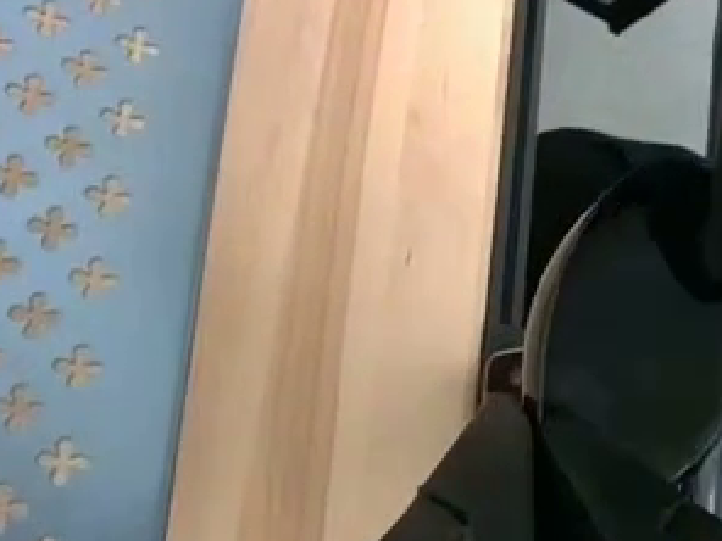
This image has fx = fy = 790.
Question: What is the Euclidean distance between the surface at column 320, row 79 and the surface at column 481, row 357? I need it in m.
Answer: My estimate is 0.147m.

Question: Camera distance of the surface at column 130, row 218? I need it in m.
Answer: The surface at column 130, row 218 sits about 0.160m away.

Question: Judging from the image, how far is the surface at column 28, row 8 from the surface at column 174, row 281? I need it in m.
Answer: Estimated: 0.060m.

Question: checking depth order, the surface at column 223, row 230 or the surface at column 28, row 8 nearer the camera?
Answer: It's the surface at column 28, row 8.

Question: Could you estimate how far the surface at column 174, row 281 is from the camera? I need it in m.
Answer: 0.161m from the camera.

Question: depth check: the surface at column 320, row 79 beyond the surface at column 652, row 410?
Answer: Yes

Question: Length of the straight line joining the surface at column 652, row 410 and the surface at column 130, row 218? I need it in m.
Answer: It's about 0.104m.

